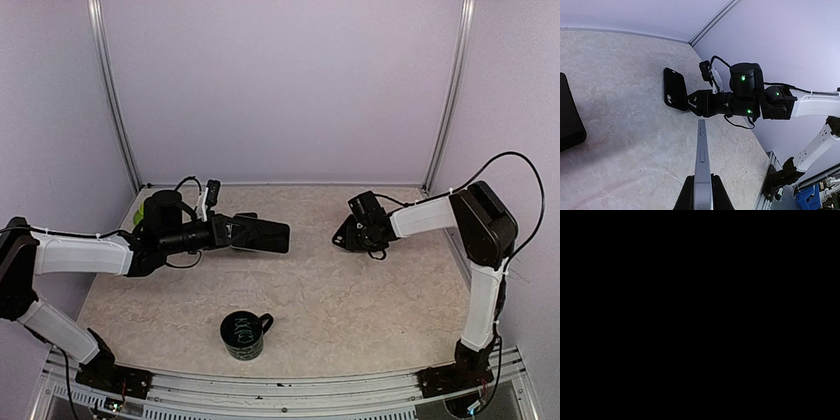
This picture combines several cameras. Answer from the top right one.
Q: Tell me the distance from the viewpoint to the case @ (674, 89).
(A) 38 in (B) 18 in
A: B
Q: How much distance separates the camera from the spot at (829, 154)?
(A) 22 in (B) 13 in (C) 38 in (D) 63 in
A: A
Q: Report the depth value at the phone @ (702, 158).
(A) 4 in (B) 7 in
A: A
Q: What's nearer the camera in this picture, the spot at (725, 158) or the spot at (719, 126)?
(A) the spot at (719, 126) (B) the spot at (725, 158)
A: B
Q: Guess how far the spot at (701, 163) is from the lens.
(A) 4 in (B) 5 in (C) 2 in
A: A
Q: Say the depth of the spot at (738, 78).
(A) 26 in (B) 13 in
A: B
Q: Work out how far the spot at (825, 50) is from the spot at (818, 184).
(A) 9 in (B) 17 in (C) 32 in
A: C
